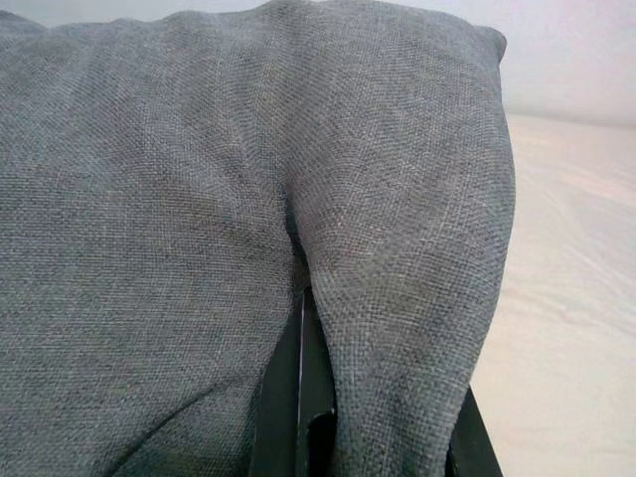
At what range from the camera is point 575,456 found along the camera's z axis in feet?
0.902

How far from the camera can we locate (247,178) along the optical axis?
0.356ft

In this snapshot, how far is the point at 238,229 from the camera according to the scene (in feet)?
0.347

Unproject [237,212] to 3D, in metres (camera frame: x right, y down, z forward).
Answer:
(-0.021, -0.006, 0.106)

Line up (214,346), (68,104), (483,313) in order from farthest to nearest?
(68,104) > (214,346) > (483,313)

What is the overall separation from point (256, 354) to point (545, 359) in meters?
0.325

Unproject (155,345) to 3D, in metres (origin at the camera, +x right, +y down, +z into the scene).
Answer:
(-0.036, 0.024, 0.089)

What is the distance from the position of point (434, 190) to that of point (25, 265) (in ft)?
0.304

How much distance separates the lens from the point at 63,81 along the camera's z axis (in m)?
0.119

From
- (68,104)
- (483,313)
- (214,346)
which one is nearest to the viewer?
(483,313)

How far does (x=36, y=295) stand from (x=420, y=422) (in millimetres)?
84

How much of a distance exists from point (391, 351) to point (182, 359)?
4.7cm

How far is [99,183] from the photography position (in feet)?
0.336

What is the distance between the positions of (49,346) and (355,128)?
83 mm

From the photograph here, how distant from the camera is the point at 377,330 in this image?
0.071 m

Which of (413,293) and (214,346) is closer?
(413,293)

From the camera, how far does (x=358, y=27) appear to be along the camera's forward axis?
0.115m

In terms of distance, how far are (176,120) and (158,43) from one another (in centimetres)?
3.7

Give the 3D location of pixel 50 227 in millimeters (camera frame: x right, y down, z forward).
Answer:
(-64, -2, 96)

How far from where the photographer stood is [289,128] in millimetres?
108

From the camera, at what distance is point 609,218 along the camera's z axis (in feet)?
1.790

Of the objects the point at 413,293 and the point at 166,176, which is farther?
the point at 166,176

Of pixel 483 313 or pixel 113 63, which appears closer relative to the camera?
pixel 483 313
